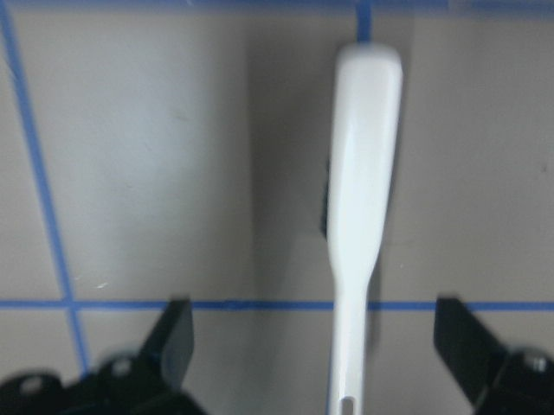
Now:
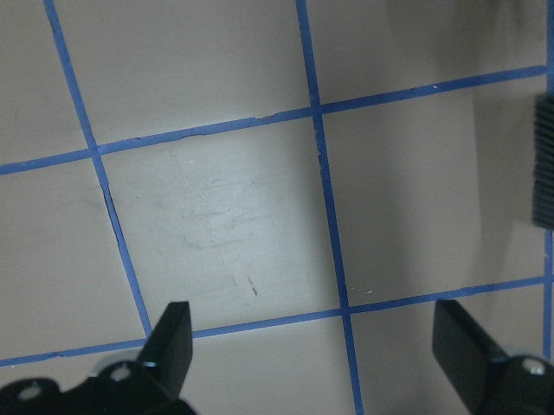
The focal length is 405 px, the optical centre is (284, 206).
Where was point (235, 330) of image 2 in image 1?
out of view
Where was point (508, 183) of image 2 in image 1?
[289, 171]
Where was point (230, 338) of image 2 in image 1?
out of view
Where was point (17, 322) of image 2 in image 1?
out of view
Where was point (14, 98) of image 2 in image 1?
out of view
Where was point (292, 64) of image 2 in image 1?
out of view
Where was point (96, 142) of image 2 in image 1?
out of view
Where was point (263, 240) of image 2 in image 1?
out of view
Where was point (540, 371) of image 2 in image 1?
on the gripper
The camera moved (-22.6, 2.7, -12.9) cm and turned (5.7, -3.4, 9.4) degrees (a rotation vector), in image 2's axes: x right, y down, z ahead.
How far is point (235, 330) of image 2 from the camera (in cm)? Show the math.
Match in image 1: out of view, so can't triangulate
Depth by eye ~ 49.6 cm
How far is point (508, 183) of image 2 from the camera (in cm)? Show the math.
Match in image 1: (289, 171)
Lens distortion: small
Corrected for the turn = (289, 171) rotated by (-5.7, 3.4, -9.4) degrees = (310, 209)
Parallax in x = 310 - 508 = -198 px
Pixels from centre = 310 - 284 = 26 px
Depth = (focal length * move right - pixels from centre * move ahead) / parallax = (405 * (-22.6) - 26 * (-12.9)) / (-198) = (-9153 - (-335.4)) / (-198) = -8817.6 / (-198) = 44.5 cm
